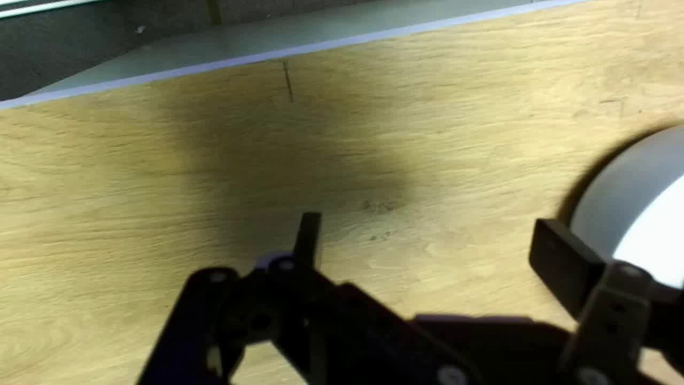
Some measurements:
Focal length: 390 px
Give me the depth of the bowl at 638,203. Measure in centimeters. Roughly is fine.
26 centimeters
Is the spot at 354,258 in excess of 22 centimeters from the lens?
yes
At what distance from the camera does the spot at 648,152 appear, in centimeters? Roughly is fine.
28 centimeters
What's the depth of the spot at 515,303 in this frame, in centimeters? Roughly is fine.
37 centimeters
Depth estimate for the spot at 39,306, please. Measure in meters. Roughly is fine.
0.29 meters
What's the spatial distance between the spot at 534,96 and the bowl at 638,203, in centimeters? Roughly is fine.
10 centimeters
